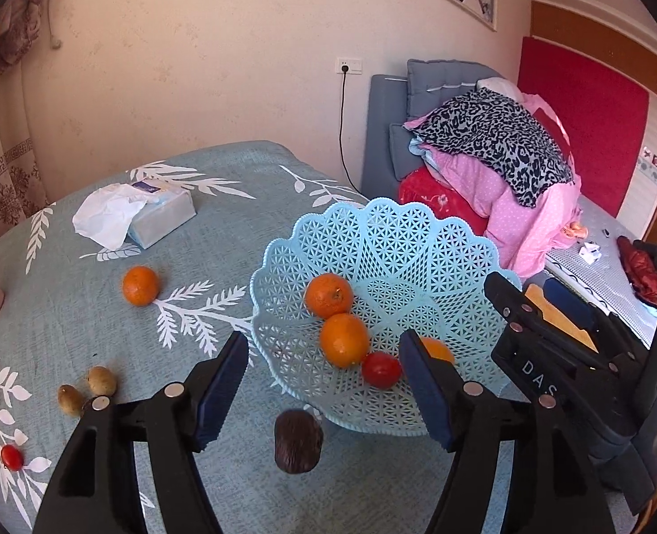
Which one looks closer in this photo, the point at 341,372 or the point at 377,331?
the point at 341,372

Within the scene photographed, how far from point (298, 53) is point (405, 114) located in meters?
0.71

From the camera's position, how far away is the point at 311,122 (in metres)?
1.27

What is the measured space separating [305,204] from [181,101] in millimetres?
940

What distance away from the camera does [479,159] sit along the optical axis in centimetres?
104.0

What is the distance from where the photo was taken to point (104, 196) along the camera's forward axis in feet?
0.86

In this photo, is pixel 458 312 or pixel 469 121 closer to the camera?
pixel 458 312

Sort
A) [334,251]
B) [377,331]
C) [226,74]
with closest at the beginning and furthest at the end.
[377,331]
[334,251]
[226,74]

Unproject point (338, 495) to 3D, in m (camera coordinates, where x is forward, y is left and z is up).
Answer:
(0.131, -0.007, -0.146)

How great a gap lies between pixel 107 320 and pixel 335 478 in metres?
0.25

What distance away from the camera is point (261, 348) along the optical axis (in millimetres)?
163

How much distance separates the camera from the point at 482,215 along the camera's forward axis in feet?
3.67

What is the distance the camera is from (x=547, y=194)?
82.9cm

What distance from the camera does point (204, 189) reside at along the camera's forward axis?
0.39 m

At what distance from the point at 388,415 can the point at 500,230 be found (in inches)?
45.08

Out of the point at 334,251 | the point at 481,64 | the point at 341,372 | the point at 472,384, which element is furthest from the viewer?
the point at 481,64

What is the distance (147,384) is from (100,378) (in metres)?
0.04

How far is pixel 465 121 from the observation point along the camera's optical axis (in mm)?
1189

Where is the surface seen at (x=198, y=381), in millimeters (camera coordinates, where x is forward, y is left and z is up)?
(76, 41, -37)

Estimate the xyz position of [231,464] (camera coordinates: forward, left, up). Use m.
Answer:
(0.141, 0.064, -0.132)

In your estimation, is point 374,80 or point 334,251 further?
point 374,80

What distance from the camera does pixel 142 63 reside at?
64.4 cm

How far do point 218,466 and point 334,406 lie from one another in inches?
3.65
